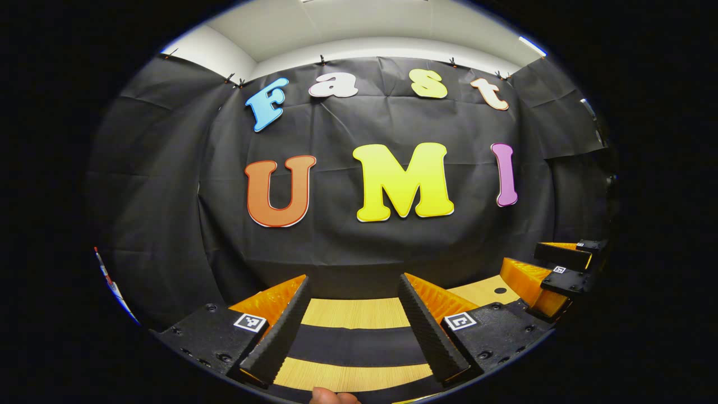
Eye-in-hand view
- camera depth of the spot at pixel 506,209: 20.0 inches.
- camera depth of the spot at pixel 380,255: 20.6 inches.
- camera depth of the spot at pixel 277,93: 23.2 inches.
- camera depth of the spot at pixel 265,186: 22.4 inches.
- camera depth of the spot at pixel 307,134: 22.4 inches.
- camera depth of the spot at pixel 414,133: 20.8 inches.
